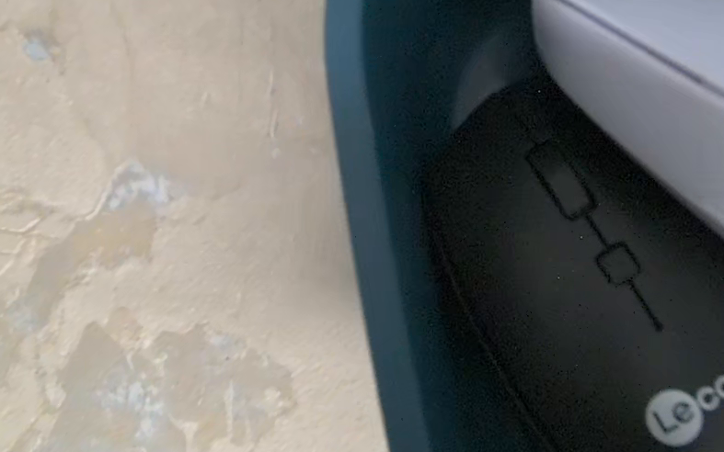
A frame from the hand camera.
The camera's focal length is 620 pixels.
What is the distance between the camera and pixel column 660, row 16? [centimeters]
about 10.3 centimeters

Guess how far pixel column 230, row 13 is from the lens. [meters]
about 0.166 meters

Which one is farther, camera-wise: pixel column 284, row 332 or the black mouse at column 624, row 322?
pixel column 284, row 332

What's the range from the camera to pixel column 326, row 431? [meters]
about 0.154 meters

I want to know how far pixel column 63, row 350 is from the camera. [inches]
about 6.5 inches

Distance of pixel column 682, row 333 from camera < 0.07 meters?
no

